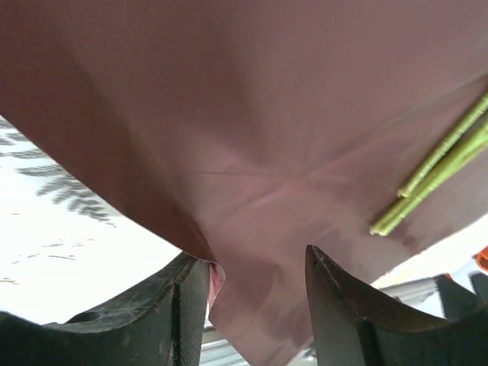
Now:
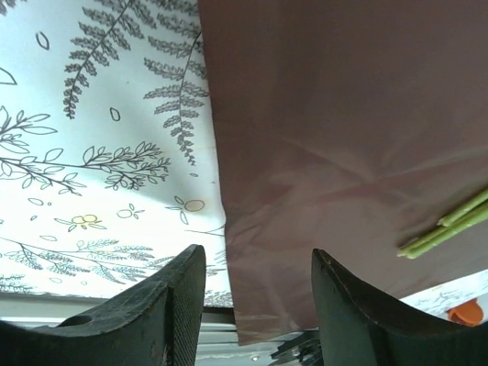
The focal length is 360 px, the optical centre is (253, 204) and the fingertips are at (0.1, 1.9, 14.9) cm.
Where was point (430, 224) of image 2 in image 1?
[391, 196]
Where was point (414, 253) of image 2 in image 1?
[385, 229]
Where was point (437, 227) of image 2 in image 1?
[398, 198]
